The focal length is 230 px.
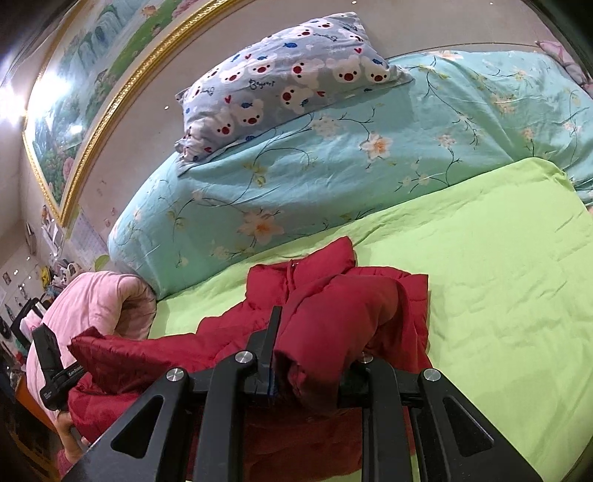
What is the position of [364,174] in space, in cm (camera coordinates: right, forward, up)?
(13.3, 45.1, 16.7)

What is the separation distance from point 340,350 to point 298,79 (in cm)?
49.8

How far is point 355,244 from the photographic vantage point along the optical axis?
0.49m

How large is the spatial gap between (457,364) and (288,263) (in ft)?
1.23

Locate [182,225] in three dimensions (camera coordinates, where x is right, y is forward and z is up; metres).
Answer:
(-0.317, 0.557, 0.076)

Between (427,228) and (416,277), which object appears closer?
(416,277)

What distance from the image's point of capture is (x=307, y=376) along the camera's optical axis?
6.8cm

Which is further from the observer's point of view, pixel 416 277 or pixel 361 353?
pixel 416 277

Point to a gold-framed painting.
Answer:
(74,96)

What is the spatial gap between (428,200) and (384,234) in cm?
12.7

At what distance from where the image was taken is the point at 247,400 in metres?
0.07

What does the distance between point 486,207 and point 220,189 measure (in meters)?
0.58

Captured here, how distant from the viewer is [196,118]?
1.440 ft

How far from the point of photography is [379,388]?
6.3 cm

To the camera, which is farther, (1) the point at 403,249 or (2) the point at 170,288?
(2) the point at 170,288

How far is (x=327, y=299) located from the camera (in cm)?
9.1

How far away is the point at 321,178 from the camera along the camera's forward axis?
46.6 cm

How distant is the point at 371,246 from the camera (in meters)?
0.46
